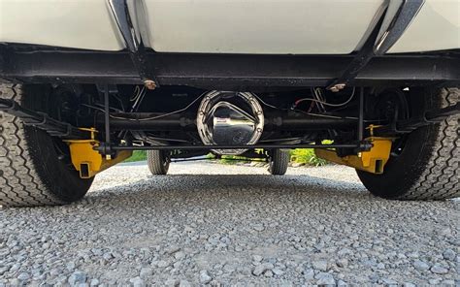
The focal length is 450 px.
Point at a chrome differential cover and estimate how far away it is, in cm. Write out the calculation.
Position in the image: (230, 120)
Opposite edges: (196, 120), (263, 119)
Size in pixels = √((263 - 196)² + (120 - 119)²) = 67 px
Physical size ≈ 27.0 cm
Distance from the camera = focal length · physical size / size in pixels = 450 · 27.0 / 67 = 181.3 cm
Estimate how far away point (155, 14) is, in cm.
128.8
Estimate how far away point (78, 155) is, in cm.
192.5
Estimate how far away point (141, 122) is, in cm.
190.4
